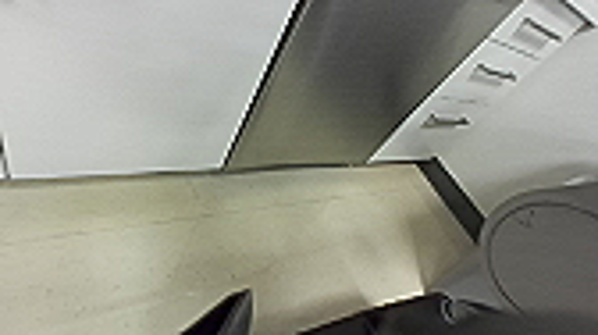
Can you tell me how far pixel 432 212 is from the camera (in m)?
1.492

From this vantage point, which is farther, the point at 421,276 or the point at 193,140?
the point at 421,276

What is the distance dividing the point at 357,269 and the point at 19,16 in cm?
101.5

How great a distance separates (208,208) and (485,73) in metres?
1.010

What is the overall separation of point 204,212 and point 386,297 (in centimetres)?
63.6

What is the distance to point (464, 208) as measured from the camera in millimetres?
1530

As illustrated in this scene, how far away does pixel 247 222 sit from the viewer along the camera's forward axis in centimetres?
98.8

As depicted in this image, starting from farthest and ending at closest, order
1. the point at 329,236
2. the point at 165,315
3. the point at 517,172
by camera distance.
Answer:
1. the point at 517,172
2. the point at 329,236
3. the point at 165,315

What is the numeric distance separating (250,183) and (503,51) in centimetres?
93.4

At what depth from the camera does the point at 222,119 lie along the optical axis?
78.0 cm

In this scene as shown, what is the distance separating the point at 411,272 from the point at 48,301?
106.3 centimetres

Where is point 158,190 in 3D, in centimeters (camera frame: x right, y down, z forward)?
(-39.9, 6.6, 92.0)

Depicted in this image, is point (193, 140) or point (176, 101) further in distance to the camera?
point (193, 140)

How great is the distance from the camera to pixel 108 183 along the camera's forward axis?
2.847ft

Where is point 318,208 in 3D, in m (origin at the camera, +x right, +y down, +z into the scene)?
(0.071, 0.147, 1.164)

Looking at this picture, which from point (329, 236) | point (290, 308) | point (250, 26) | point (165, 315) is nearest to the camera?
point (250, 26)

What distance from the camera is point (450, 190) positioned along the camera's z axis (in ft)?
5.169

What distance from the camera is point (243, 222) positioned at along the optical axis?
3.223 feet

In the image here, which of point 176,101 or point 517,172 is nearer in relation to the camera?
point 176,101

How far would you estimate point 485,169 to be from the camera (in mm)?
1440

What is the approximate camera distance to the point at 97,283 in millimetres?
725

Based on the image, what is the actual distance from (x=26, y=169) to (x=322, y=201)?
2.774 ft

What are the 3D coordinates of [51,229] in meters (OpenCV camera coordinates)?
(-0.571, 0.144, 0.746)
